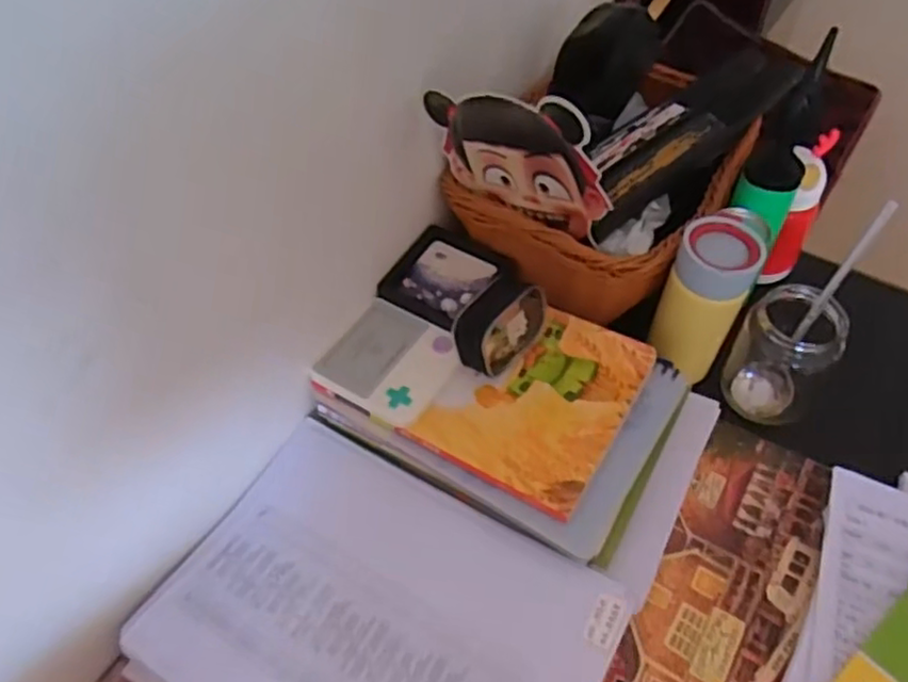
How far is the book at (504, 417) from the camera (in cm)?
60.5
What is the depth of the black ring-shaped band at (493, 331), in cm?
59.7
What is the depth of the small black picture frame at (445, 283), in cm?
65.7
